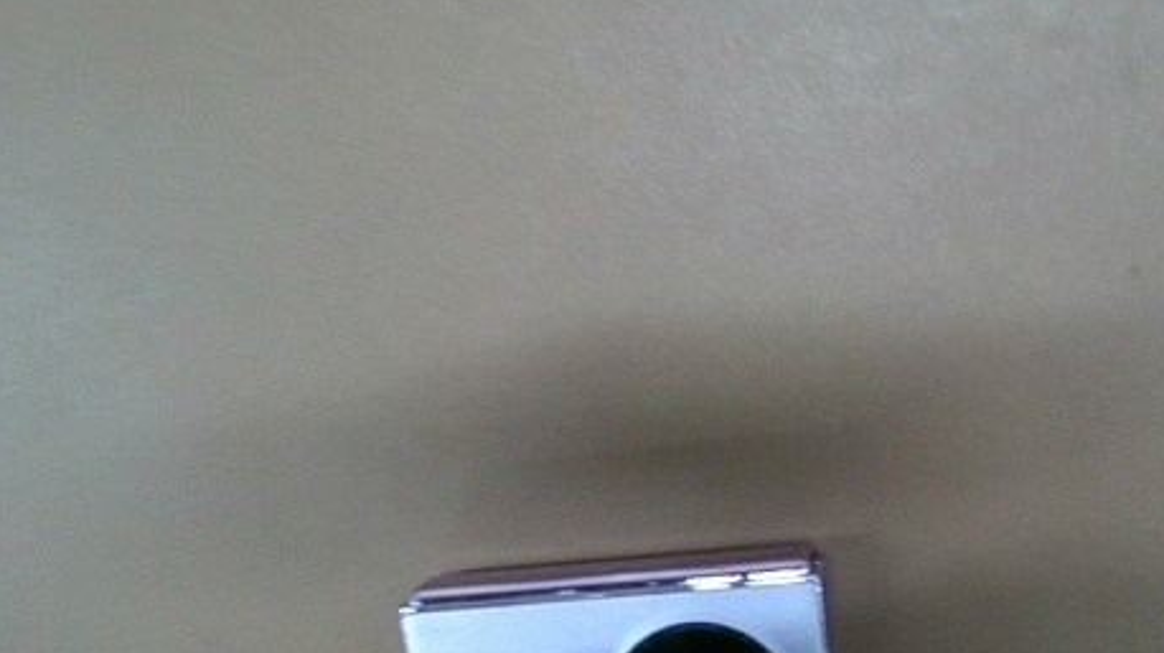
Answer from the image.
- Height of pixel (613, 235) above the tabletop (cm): 0.0
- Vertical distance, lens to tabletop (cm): 17.3
